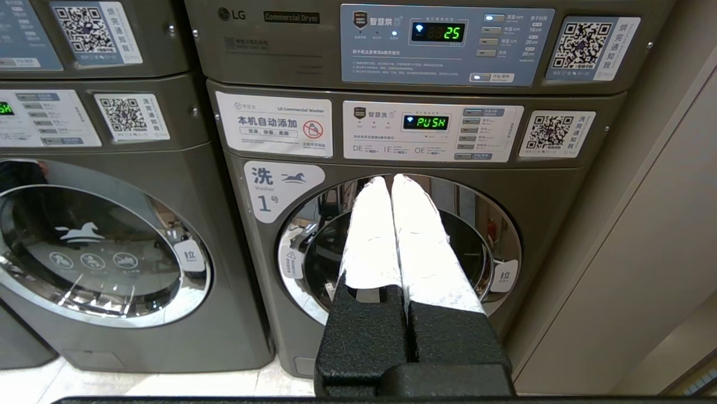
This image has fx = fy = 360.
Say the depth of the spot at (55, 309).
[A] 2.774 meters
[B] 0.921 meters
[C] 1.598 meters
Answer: [B]
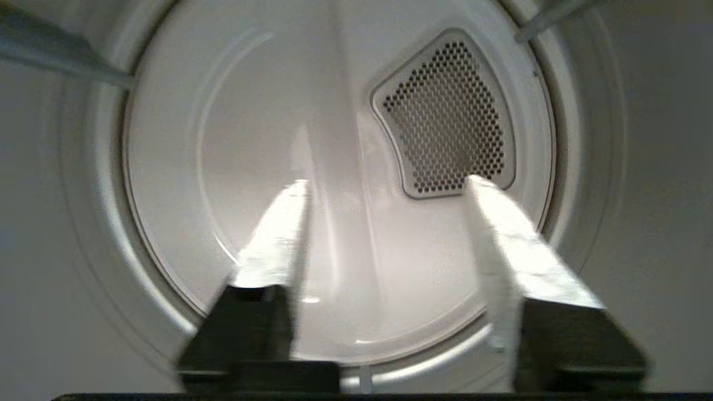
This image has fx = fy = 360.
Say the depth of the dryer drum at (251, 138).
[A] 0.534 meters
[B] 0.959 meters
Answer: [A]
